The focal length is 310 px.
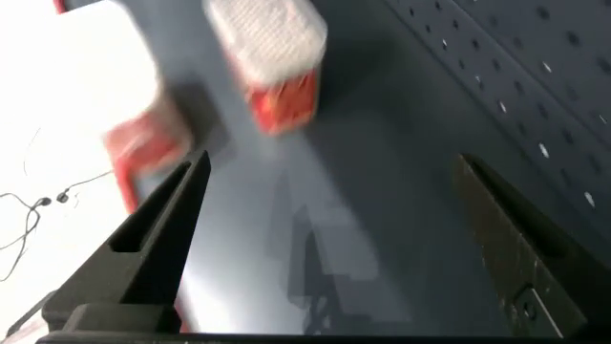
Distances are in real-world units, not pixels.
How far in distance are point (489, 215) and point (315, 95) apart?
0.591 ft

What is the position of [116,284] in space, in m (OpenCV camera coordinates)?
(-0.042, 0.025, 0.071)

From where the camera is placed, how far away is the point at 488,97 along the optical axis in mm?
265

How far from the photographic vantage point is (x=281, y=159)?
0.850ft

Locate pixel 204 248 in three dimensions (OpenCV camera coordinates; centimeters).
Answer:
(-7.2, 5.5, 23.0)

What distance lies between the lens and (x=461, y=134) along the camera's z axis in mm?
271

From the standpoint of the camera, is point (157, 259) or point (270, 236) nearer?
point (157, 259)

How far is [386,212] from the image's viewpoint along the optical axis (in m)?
0.24

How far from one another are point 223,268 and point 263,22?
0.18 meters

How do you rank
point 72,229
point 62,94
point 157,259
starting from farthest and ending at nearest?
1. point 72,229
2. point 62,94
3. point 157,259

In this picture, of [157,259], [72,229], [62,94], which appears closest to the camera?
[157,259]

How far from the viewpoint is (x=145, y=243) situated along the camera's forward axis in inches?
3.39

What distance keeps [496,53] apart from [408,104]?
0.08 meters

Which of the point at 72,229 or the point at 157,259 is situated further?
the point at 72,229

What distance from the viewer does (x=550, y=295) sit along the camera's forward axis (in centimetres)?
7.3

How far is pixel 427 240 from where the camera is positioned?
236 millimetres

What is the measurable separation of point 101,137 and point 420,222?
0.23 m

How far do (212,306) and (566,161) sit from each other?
275 millimetres

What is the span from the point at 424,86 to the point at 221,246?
226 mm

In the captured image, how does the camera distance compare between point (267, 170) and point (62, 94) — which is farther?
point (267, 170)

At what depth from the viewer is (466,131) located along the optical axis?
0.893 feet

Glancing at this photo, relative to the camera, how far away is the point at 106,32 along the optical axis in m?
0.21

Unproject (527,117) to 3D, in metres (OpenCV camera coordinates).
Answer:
(0.174, -0.044, 0.242)
